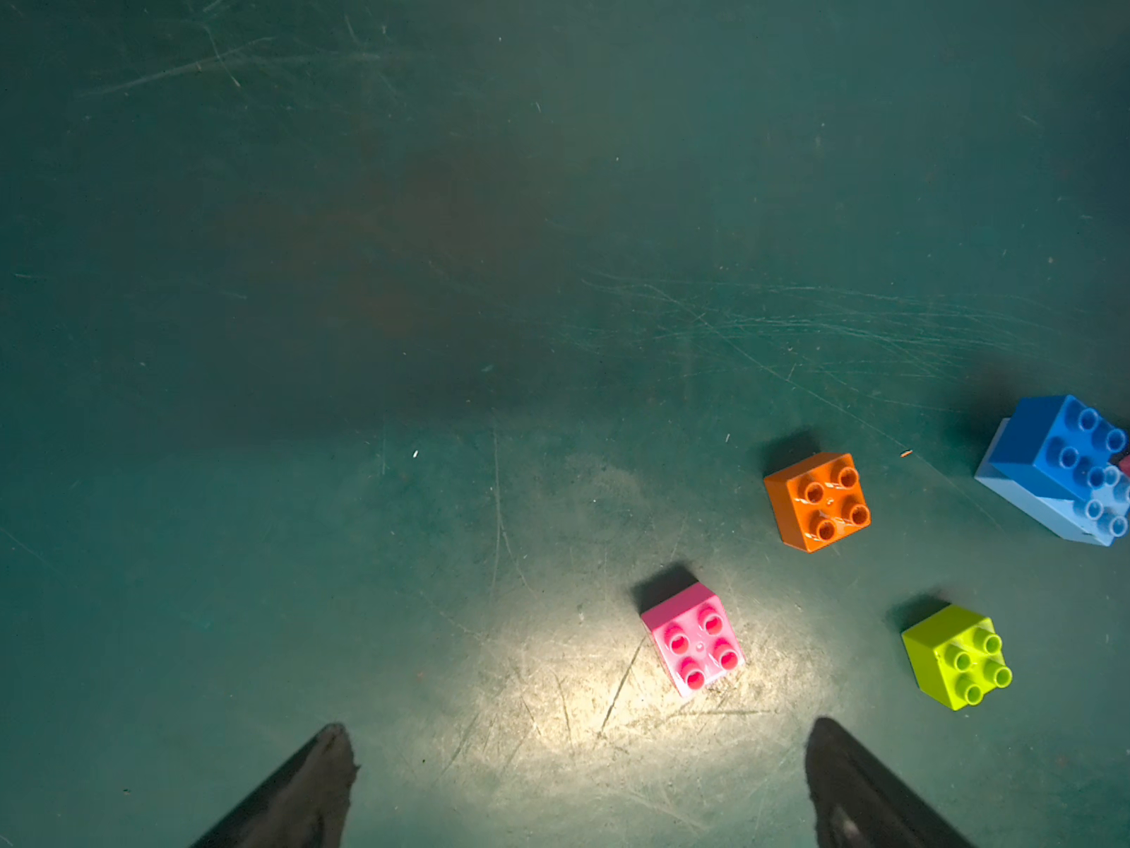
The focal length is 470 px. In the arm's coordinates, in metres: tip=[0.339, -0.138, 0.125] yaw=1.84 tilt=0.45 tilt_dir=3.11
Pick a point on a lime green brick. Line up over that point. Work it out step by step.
Lime green brick: at (951, 643)
Spot straight below the gripper: (544, 558)
Gap right in the picture ≈ 0.185 m
Gap up in the picture ≈ -0.040 m
Picture right, in the arm's axes = (cos(yaw), sin(yaw)) = (cos(1.84), sin(1.84)) = (-0.266, 0.964)
Picture up, in the arm's axes = (-sin(yaw), cos(yaw)) = (-0.964, -0.266)
Move = gap right · picture right + gap up · picture up = 0.185 · (-0.266, 0.964) + (-0.040) · (-0.964, -0.266) = (-0.011, 0.189) m
New position = tip + move = (0.339, -0.138) + (-0.011, 0.189) = (0.328, 0.051) m
Distance to move = √((-0.011)² + 0.189²) = 0.189 m
Lined up before the move (within 0.02 m)? 0.189 ≥ 0.02, so no
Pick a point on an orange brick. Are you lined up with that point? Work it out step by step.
Orange brick: at (815, 492)
Spot straight below the gripper: (544, 558)
Gap right in the picture ≈ 0.112 m
Gap up in the picture ≈ 0.027 m
Picture right, in the arm's axes = (cos(yaw), sin(yaw)) = (cos(1.84), sin(1.84)) = (-0.266, 0.964)
Picture up, in the arm's axes = (-sin(yaw), cos(yaw)) = (-0.964, -0.266)
Move = gap right · picture right + gap up · picture up = 0.112 · (-0.266, 0.964) + 0.027 · (-0.964, -0.266) = (-0.056, 0.101) m
New position = tip + move = (0.339, -0.138) + (-0.056, 0.101) = (0.283, -0.037) m
Distance to move = √((-0.056)² + 0.101²) = 0.115 m
Lined up (within 0.02 m)? 0.115 ≥ 0.02, so no
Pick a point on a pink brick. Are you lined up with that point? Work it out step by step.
Pink brick: at (688, 622)
Spot straight below the gripper: (544, 558)
Gap right in the picture ≈ 0.057 m
Gap up in the picture ≈ -0.022 m
Picture right, in the arm's axes = (cos(yaw), sin(yaw)) = (cos(1.84), sin(1.84)) = (-0.266, 0.964)
Picture up, in the arm's axes = (-sin(yaw), cos(yaw)) = (-0.964, -0.266)
Move = gap right · picture right + gap up · picture up = 0.057 · (-0.266, 0.964) + (-0.022) · (-0.964, -0.266) = (0.006, 0.061) m
New position = tip + move = (0.339, -0.138) + (0.006, 0.061) = (0.345, -0.077) m
Distance to move = √(0.006² + 0.061²) = 0.061 m
Lined up (within 0.02 m)? 0.061 ≥ 0.02, so no
